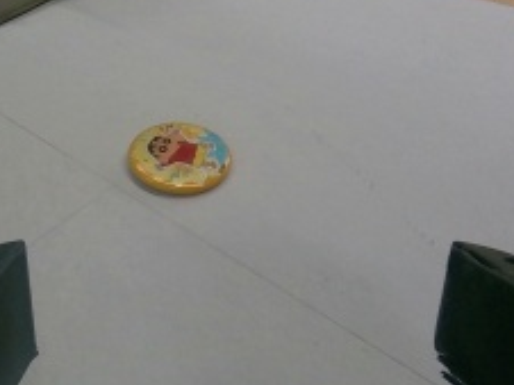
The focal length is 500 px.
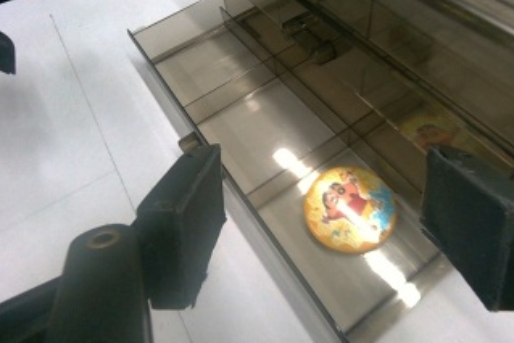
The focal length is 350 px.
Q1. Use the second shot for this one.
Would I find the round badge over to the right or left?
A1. right

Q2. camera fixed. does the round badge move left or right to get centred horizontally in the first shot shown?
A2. right

